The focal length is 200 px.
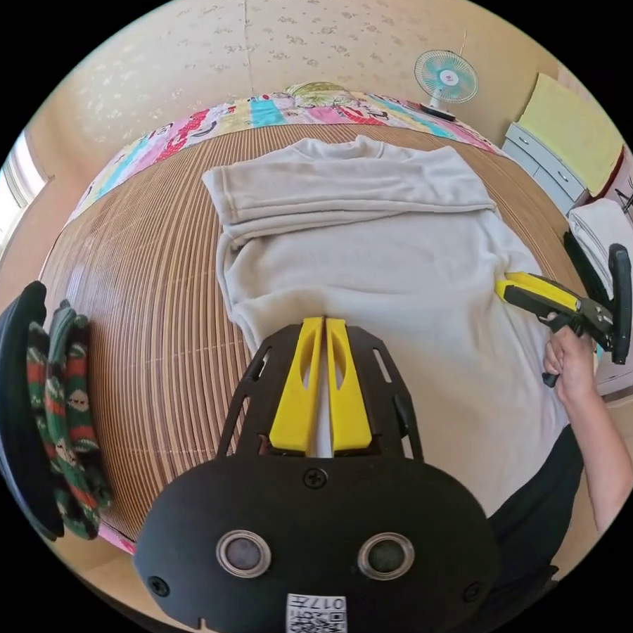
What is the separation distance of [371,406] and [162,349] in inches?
8.40

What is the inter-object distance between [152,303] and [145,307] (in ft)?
0.042

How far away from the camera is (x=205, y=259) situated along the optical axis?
21.8cm

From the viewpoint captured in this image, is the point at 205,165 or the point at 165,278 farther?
the point at 205,165

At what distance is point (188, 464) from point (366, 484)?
0.605 feet

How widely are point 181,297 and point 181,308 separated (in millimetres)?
14

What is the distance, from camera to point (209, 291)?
0.201m

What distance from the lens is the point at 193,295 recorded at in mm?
200

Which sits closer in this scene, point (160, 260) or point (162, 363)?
point (162, 363)

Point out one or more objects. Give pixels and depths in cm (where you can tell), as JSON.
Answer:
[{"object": "white long sleeve shirt", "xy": [378, 275]}, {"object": "small fan", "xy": [446, 78]}, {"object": "colourful quilt", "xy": [265, 113]}, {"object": "striped bamboo mat", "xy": [145, 296], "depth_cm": 20.1}]

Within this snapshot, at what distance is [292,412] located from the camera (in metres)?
0.069

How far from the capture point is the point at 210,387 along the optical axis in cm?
16.2

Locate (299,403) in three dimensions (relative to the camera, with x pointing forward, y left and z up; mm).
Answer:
(73, 7, -34)

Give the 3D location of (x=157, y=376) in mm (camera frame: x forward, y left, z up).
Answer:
(163, 166, -61)

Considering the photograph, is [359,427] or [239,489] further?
[359,427]

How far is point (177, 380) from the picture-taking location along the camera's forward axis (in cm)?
16.3

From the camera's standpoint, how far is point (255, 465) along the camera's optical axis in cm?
4.6

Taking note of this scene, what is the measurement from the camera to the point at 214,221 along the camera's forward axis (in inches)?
9.74
